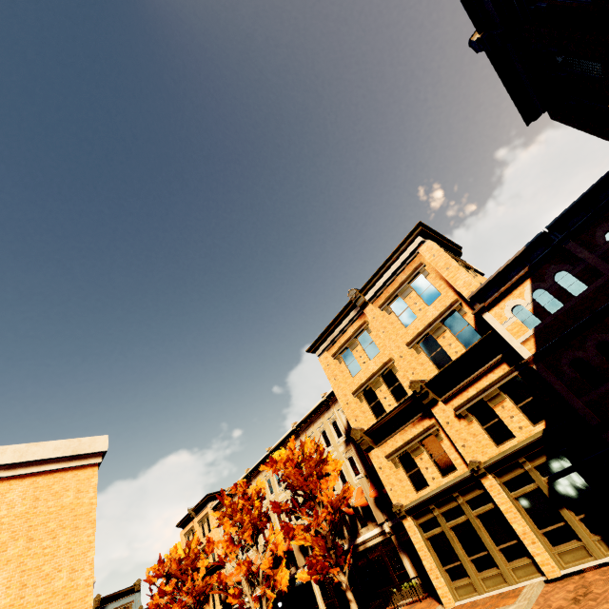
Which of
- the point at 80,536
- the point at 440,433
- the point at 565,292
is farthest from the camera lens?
the point at 440,433

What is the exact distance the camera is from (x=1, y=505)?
31.8 feet

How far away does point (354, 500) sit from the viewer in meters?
23.3

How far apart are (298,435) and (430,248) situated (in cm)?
2098

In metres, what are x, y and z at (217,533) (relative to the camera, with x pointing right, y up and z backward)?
(-10.54, -27.71, -36.88)

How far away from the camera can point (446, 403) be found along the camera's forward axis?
15266 millimetres

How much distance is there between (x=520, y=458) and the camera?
12484 mm

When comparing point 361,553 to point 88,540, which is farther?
point 361,553

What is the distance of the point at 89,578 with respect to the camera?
962 centimetres

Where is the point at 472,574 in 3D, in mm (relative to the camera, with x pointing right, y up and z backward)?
(7300, -11725, -13234)

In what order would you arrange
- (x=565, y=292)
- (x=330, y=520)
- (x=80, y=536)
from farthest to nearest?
(x=330, y=520) > (x=565, y=292) > (x=80, y=536)

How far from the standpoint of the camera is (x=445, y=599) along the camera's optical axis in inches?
540

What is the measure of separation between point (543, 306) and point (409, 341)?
634 centimetres

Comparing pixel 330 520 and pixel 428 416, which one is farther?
pixel 330 520

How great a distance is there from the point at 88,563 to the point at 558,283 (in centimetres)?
1960

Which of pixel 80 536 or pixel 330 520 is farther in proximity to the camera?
pixel 330 520

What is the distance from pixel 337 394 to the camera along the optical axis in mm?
20359

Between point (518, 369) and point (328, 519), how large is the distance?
42.2 feet

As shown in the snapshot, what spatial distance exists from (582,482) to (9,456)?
20.4 m

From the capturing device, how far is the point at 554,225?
12.3 m

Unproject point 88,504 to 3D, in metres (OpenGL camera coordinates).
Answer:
(-7.67, -7.13, -10.84)

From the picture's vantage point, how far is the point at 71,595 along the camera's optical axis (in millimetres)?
9180

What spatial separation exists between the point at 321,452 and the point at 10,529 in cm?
1411
